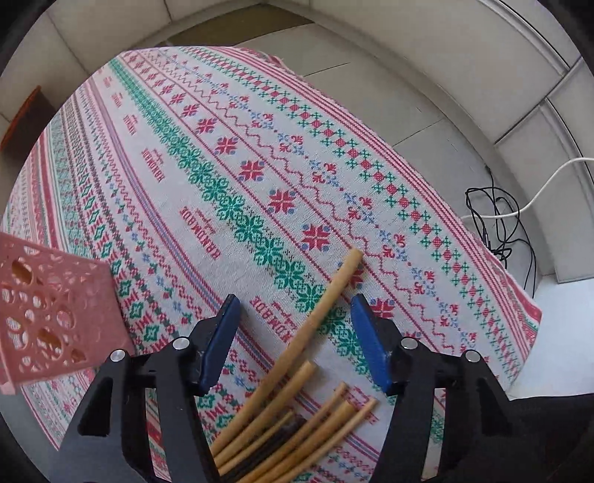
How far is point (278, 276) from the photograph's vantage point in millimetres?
131

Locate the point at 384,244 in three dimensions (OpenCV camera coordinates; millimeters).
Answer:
(54, 1, 135)

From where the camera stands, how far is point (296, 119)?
0.15 m

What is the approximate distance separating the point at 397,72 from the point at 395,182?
650mm

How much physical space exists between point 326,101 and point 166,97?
0.496ft

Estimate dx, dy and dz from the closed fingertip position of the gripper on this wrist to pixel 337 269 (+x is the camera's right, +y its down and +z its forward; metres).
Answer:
(0.024, -0.019, 0.001)

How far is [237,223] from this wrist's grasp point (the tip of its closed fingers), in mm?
60

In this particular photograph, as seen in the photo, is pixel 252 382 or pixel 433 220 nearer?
pixel 252 382

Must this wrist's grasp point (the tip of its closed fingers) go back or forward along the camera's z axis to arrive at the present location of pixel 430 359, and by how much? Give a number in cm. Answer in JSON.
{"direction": "back", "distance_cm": 6.4}

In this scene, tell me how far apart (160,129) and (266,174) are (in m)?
0.11

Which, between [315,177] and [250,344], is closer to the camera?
[250,344]

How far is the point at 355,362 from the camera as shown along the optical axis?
0.400 ft

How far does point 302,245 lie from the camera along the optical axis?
0.14 m

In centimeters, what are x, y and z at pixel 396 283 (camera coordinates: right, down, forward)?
(6.1, 2.5, 13.1)

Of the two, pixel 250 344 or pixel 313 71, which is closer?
pixel 250 344

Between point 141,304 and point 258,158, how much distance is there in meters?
0.13

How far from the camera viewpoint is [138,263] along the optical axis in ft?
0.43

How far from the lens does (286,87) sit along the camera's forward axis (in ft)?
0.53

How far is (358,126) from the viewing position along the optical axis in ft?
0.50

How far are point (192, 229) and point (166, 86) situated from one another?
16.9cm

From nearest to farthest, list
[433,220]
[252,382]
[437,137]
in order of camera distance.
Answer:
1. [252,382]
2. [433,220]
3. [437,137]

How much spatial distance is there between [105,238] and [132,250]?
3.6 centimetres

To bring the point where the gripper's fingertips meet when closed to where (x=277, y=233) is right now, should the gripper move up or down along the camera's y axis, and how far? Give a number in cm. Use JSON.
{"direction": "up", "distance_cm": 4.1}

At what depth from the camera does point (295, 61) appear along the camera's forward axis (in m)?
0.51

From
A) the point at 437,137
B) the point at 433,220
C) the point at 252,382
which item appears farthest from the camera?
the point at 437,137

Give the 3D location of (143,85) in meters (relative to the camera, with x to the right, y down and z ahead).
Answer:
(-0.173, -0.177, 0.167)

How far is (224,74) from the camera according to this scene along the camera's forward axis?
0.545 feet
